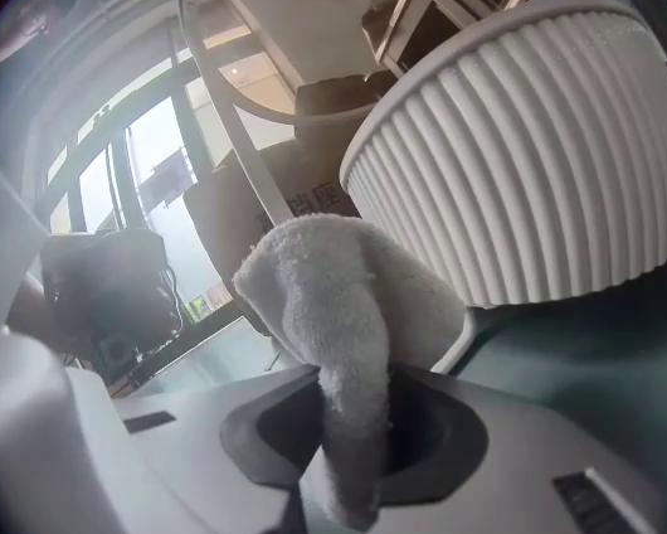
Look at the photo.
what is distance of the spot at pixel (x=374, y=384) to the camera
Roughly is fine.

3 inches

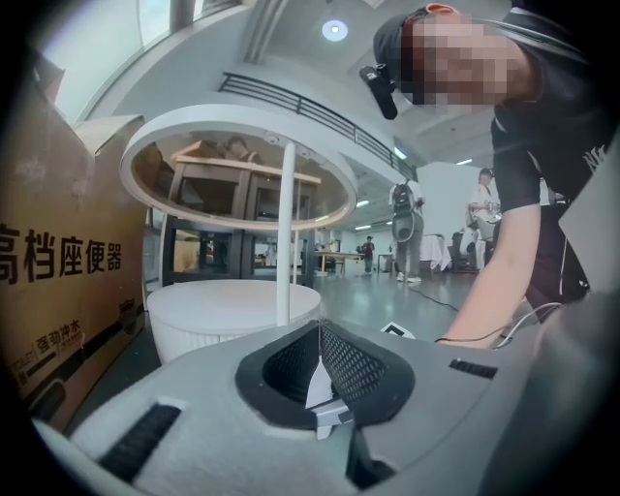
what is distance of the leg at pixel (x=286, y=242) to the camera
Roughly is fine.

5 inches

